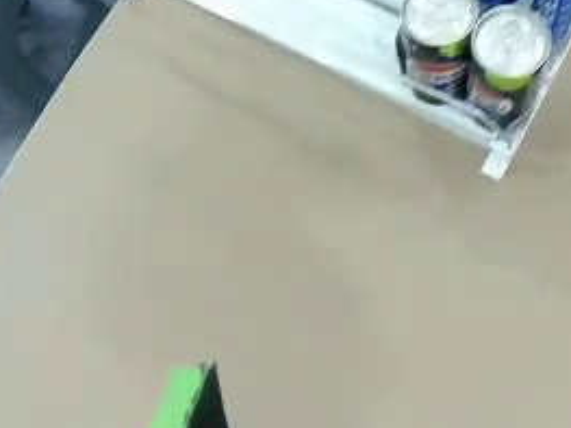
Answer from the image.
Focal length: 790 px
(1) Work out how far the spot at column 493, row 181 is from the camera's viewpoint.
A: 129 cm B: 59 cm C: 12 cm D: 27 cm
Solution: B
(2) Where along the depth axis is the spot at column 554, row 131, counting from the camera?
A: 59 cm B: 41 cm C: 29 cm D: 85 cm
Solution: A
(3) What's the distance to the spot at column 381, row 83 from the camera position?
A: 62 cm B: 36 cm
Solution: A
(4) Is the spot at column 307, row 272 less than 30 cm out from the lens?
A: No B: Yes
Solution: A
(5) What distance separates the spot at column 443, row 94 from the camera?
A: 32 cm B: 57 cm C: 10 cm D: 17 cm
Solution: B
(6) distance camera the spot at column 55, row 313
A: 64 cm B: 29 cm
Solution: A
